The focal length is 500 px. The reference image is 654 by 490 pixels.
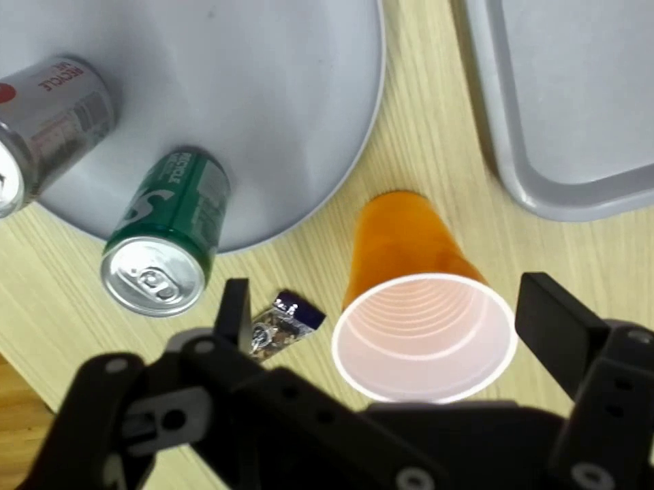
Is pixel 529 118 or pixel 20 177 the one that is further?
pixel 529 118

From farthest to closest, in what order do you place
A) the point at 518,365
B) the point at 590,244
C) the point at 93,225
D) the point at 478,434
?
the point at 518,365, the point at 590,244, the point at 93,225, the point at 478,434

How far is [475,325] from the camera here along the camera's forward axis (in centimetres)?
29.6

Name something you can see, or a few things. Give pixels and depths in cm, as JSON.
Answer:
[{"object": "cup", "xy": [406, 231], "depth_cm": 29.3}, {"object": "green Sprite can", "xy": [184, 204], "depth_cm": 26.5}]

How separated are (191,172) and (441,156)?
16.0cm

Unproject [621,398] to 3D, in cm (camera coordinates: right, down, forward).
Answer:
(5.0, 2.6, 8.9)

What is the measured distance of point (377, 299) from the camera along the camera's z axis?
331 mm

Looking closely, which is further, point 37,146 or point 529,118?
point 529,118

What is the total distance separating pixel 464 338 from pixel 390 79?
16.1 centimetres

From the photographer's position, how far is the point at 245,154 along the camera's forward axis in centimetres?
32.3

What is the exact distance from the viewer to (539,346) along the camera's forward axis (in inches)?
5.97

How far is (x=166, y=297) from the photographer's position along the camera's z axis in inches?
10.16

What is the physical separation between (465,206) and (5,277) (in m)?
0.359

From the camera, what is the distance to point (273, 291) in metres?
0.390

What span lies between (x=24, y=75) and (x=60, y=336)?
0.248m

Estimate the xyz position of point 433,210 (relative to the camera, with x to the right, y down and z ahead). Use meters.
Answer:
(0.070, -0.023, 0.334)

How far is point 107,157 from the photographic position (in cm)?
32.2

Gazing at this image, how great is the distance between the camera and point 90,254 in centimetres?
37.1
